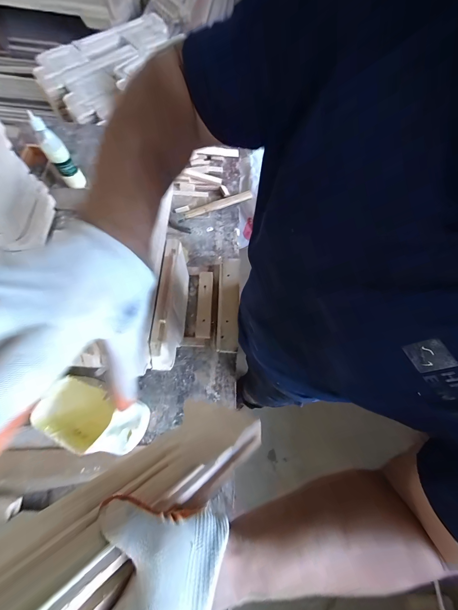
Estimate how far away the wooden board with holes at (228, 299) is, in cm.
72.3
